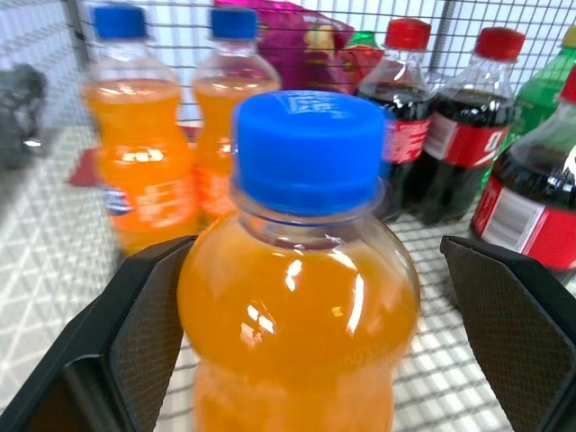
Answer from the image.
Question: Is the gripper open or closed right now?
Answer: It is open.

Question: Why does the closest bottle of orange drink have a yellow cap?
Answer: The cap on the closest orange drink bottle is actually blue.

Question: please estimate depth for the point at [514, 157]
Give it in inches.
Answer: 7.3 inches

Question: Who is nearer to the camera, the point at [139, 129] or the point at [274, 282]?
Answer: The point at [274, 282]

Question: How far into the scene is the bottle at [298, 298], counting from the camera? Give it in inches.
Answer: 2.8 inches

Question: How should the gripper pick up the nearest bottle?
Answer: Grip it gently around its sides, keeping it upright.

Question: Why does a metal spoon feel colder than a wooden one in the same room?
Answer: Metal conducts heat away from your hand faster than wood does.

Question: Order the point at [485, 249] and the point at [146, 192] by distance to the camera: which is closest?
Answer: The point at [485, 249]

